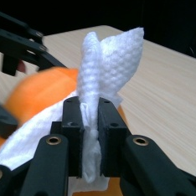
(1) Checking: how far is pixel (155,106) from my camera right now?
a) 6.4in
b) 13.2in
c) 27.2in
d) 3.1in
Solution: b
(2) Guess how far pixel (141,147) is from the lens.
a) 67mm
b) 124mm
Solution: a
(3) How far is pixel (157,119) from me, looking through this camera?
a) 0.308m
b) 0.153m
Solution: a
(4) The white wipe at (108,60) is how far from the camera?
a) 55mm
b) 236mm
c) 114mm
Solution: c
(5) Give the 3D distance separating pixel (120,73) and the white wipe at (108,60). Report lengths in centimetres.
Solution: 1.1cm.
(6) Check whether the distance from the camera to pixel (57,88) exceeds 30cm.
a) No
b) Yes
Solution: a
